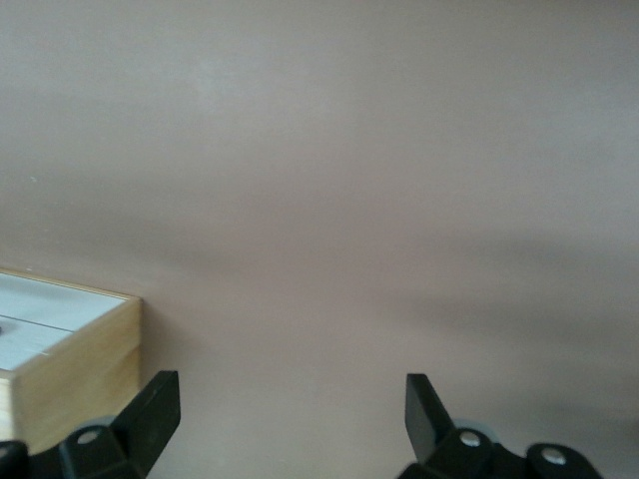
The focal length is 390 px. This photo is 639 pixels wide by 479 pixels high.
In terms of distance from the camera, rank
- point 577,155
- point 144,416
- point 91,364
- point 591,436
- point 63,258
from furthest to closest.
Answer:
1. point 63,258
2. point 591,436
3. point 91,364
4. point 577,155
5. point 144,416

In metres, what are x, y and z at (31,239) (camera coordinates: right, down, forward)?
(-0.423, -0.002, 0.557)

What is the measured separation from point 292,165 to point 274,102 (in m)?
0.077

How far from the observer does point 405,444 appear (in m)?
0.547

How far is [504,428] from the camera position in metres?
0.519

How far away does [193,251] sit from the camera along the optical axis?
52.3 centimetres

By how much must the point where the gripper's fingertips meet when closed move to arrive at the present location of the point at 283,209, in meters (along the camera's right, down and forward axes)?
(-0.039, -0.100, 0.326)

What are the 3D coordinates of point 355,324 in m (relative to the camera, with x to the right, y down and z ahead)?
(0.045, 0.111, 0.514)

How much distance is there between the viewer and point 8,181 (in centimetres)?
53.9

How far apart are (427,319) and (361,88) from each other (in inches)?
11.68

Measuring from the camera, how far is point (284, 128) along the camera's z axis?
46.6cm

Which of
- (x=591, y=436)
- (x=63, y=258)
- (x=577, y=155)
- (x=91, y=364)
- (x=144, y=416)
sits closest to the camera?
(x=144, y=416)

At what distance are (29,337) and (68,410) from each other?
0.313ft

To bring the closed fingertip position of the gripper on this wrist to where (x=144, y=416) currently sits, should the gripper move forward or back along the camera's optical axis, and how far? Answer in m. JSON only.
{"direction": "back", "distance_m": 0.044}

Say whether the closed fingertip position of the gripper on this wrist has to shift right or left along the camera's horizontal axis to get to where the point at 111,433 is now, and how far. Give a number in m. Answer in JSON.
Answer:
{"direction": "left", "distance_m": 0.050}

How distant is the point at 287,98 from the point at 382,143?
12.5 centimetres

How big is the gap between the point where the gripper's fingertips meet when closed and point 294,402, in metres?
0.432

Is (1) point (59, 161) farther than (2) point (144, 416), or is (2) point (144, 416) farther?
(1) point (59, 161)

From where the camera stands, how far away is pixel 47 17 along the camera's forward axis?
47.6 cm

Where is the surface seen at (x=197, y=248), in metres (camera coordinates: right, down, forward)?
(-0.168, 0.011, 0.521)

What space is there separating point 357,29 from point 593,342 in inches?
18.49

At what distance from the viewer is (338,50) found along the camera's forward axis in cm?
43.6

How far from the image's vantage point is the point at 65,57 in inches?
19.06

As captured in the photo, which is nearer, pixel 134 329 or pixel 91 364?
pixel 91 364

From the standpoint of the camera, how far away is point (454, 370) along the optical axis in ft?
1.671

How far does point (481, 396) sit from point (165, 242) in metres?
0.474
